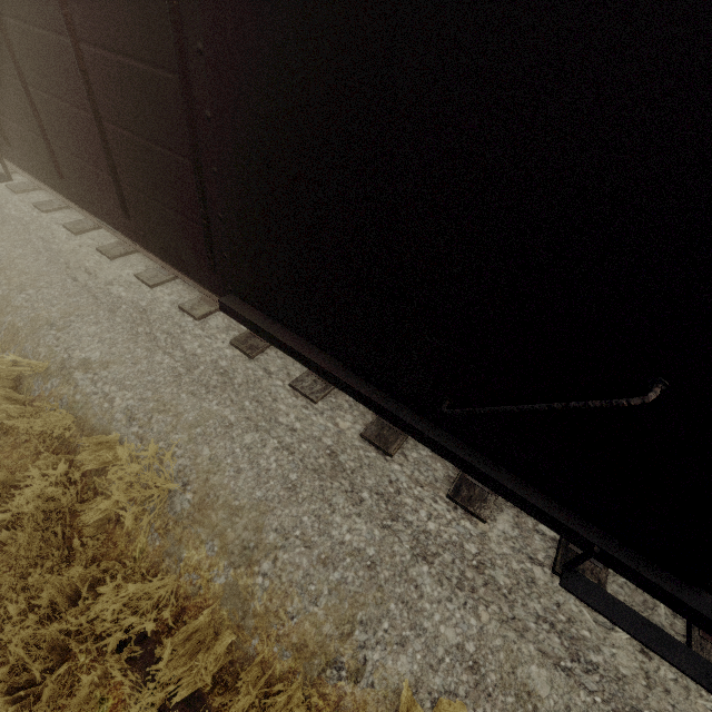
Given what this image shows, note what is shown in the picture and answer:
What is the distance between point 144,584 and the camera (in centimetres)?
289

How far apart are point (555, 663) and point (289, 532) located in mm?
2318

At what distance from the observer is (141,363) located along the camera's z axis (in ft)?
14.2

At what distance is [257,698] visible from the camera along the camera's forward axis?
8.59 ft

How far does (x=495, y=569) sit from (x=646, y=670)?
119cm

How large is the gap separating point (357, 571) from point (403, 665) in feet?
2.27

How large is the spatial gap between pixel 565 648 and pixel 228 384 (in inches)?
155

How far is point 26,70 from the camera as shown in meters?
3.41

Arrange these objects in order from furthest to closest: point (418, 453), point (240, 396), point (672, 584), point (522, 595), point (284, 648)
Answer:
1. point (240, 396)
2. point (418, 453)
3. point (522, 595)
4. point (284, 648)
5. point (672, 584)

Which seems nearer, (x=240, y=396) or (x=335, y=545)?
(x=335, y=545)

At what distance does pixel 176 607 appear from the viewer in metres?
3.04

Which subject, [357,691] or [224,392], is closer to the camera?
[357,691]

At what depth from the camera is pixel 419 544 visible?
3203 mm

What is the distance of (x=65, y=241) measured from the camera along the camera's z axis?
571cm

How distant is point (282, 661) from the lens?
2715mm

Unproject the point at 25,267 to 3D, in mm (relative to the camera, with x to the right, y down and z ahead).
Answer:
(-4946, -1322, 5320)

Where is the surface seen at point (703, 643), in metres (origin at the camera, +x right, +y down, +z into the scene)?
(2.74, 2.27, 2.81)

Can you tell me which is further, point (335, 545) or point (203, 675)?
point (335, 545)

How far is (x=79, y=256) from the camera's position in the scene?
5.50m

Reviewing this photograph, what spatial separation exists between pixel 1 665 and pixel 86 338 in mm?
3199

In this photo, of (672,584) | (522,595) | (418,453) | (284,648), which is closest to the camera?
(672,584)

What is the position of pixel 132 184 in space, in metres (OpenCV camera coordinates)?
(-2.07, -1.59, 3.30)

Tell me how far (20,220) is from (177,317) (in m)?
3.96
